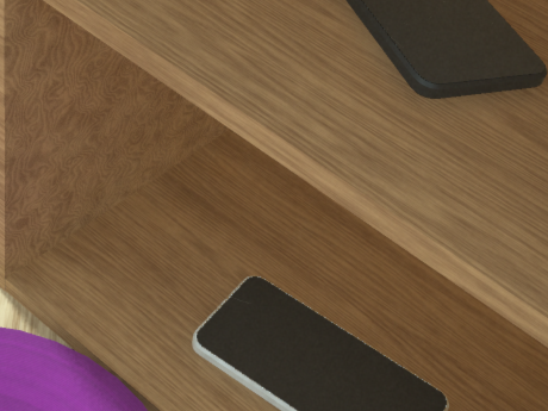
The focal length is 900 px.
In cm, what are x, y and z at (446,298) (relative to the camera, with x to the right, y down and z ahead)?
(11.9, 6.4, 62.7)

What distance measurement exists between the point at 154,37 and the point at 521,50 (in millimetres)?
169

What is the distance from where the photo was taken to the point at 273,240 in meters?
0.632

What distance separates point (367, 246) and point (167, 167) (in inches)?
6.10

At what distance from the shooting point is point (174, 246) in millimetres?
610

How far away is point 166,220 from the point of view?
0.624 m

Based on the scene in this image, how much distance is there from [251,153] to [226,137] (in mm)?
24

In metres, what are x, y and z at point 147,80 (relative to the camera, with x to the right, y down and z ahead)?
(-0.079, -0.078, 0.563)

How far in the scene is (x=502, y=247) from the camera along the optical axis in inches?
13.15

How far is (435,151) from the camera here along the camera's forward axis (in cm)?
36.5

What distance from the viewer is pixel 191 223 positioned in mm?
627

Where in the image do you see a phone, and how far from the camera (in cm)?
(417, 2), 42.7 cm

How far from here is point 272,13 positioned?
0.410 metres

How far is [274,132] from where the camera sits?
35.3cm
